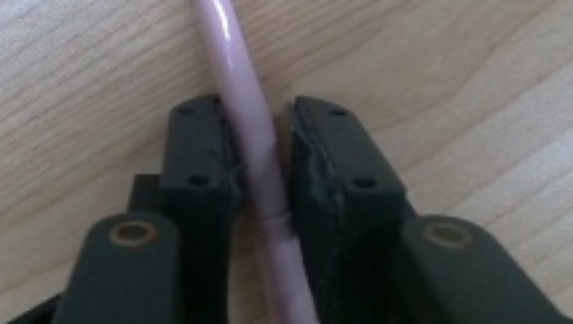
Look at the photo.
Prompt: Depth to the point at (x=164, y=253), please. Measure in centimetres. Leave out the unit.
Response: 6.8

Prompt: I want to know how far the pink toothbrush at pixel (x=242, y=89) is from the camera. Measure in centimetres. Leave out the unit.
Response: 9.5

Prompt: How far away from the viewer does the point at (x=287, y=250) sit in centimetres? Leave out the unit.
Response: 10.0

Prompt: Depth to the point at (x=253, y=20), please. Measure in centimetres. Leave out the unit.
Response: 10.3

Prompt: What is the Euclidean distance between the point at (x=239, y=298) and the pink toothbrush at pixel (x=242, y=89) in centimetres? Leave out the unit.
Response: 4.1

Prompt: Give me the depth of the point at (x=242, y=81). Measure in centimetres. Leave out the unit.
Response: 9.6

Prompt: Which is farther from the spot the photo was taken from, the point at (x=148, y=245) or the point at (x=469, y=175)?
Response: point at (x=469, y=175)

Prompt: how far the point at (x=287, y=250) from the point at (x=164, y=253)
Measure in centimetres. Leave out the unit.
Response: 3.5

